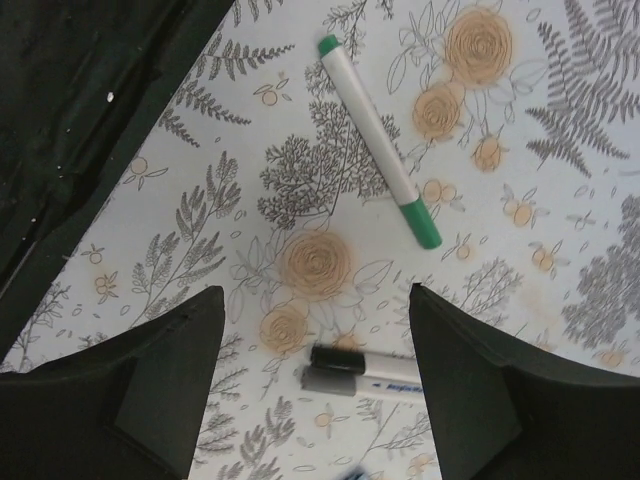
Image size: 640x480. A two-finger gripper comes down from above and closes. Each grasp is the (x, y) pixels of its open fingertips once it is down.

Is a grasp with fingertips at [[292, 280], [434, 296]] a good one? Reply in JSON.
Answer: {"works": false, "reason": "misses"}

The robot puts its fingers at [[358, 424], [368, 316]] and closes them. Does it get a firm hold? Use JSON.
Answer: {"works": true}

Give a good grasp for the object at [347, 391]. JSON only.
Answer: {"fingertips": [[289, 373], [426, 378]]}

